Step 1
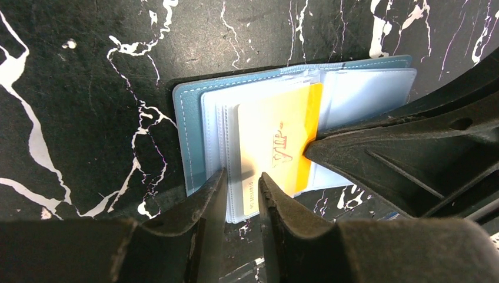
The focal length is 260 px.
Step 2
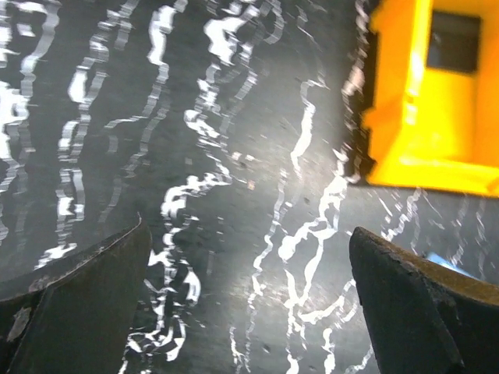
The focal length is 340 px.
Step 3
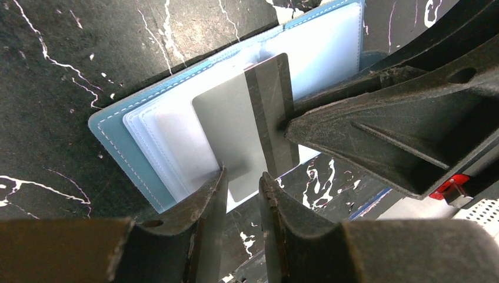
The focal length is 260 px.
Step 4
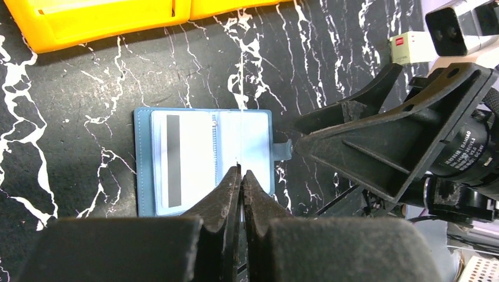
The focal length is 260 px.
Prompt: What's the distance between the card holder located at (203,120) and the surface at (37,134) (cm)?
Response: 13.3

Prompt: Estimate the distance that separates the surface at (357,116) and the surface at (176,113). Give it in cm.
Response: 17.9

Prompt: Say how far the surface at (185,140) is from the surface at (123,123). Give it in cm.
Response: 5.6

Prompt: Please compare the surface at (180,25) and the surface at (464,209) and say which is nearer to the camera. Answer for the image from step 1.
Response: surface at (180,25)

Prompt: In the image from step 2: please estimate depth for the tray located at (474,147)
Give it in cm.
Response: 30.8

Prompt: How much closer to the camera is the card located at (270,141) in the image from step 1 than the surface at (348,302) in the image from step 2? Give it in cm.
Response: 14.8

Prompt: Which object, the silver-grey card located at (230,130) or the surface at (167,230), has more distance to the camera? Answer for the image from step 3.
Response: silver-grey card located at (230,130)

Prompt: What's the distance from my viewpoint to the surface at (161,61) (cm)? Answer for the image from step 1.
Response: 11.1

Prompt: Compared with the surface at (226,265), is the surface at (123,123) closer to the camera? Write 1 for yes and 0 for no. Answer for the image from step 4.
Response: 0

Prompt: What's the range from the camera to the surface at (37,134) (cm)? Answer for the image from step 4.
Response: 19.0

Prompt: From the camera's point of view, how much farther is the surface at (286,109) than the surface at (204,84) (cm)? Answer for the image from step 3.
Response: 2.8

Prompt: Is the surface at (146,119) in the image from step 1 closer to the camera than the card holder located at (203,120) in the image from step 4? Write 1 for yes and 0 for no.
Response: 1

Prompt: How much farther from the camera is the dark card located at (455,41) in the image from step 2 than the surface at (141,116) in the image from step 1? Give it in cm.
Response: 18.9

